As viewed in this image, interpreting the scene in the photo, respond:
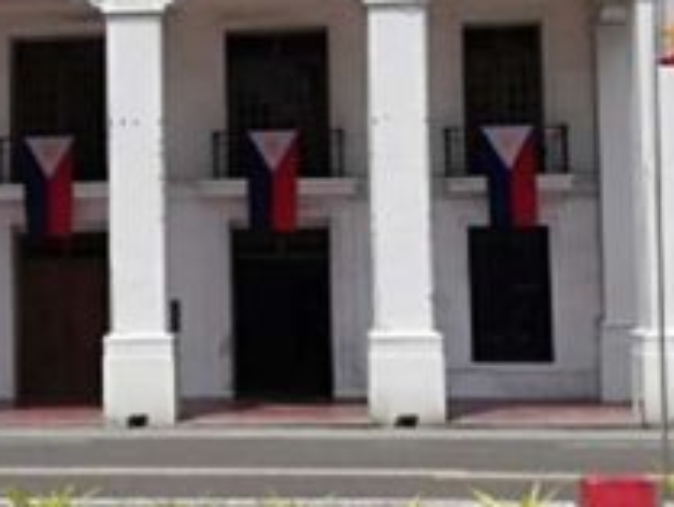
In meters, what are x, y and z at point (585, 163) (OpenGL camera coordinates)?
(3.65, 1.36, -26.92)

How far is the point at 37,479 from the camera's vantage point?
16939mm

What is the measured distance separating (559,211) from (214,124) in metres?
5.32

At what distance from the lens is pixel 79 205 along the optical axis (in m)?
26.5

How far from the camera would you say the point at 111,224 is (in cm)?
2378

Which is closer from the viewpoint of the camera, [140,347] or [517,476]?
[517,476]

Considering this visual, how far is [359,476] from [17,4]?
11964mm

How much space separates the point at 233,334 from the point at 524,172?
5.03 metres

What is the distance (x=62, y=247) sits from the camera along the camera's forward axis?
27.1 m

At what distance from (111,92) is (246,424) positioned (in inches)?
191

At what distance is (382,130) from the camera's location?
2363 centimetres

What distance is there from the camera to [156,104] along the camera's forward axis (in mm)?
23764

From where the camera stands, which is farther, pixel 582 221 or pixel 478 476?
pixel 582 221

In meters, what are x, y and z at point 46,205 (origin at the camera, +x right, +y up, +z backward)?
(-4.24, 0.70, -25.49)

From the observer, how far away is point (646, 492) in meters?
9.73

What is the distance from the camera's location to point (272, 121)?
27.2 m

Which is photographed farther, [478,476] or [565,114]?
[565,114]

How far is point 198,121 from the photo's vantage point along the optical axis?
2704 centimetres

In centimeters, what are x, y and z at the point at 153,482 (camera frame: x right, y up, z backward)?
(-172, -214, -1654)

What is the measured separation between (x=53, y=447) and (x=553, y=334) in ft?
30.8

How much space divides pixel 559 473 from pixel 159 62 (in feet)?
29.0
